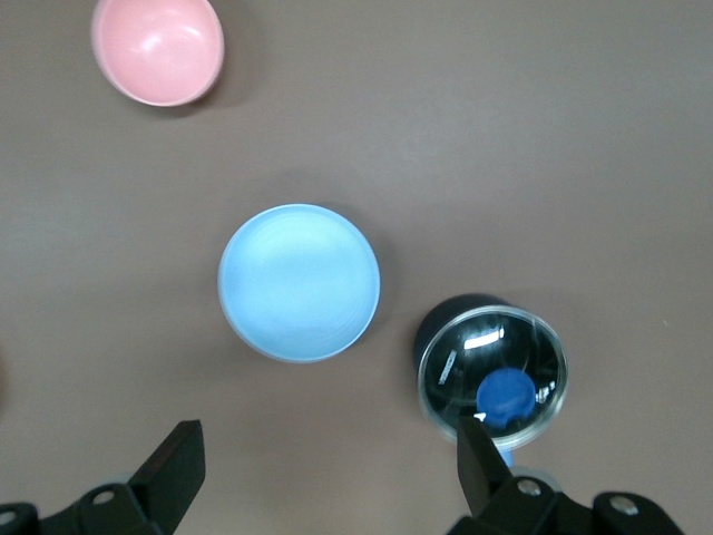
[request] Where along the depth axis is pixel (565, 421), counting from the camera?
[reply] 0.587 m
[request] How far away from the viewer does pixel (468, 61) sit?
[reply] 0.515 m
[request] If I'm looking through this camera, how far away is pixel (79, 176)?
[reply] 0.537 m
[request] What's the camera depth reading for pixel (218, 269)?
[reply] 0.556 m
[request] Check: pixel (58, 253) nearer than 0.3 m to camera?
[reply] no
[request] I want to know how far pixel (543, 196) is from the camera.
[reply] 0.540 m
[request] Work out how far pixel (79, 118) is from the camera's viewpoint.
[reply] 0.527 m
